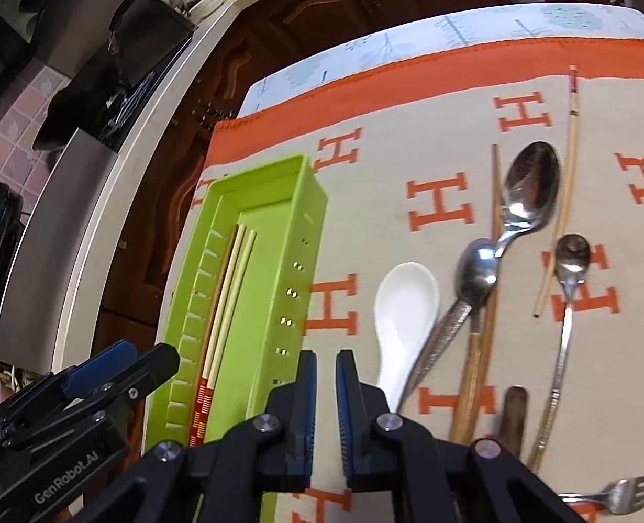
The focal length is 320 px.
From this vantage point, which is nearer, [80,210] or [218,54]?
[80,210]

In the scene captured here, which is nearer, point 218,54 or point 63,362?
point 63,362

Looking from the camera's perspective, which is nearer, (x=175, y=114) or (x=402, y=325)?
(x=402, y=325)

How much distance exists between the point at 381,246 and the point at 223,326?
154 mm

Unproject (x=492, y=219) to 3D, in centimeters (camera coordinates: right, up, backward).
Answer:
(11.4, 2.9, -19.2)

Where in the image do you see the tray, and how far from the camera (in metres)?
(266,172), 0.274 metres

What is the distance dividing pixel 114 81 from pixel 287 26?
0.487 m

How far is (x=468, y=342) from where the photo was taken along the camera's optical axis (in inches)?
6.73

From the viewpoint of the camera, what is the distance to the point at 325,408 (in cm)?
19.9

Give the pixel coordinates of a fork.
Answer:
(626, 491)

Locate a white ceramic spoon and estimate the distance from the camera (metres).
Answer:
(403, 312), 0.197 metres

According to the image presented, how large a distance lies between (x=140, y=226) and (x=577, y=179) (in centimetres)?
50.7

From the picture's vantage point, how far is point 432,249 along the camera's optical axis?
0.207m

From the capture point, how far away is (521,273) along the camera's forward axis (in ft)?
0.556

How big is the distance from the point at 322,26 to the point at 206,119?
1.534 feet

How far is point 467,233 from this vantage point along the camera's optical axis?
199mm

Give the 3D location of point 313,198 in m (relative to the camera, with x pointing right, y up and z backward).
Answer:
(-0.006, 0.050, -0.251)

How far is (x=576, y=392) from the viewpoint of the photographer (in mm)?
125

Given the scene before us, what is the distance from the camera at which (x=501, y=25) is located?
0.882 ft

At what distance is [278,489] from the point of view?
6.0cm
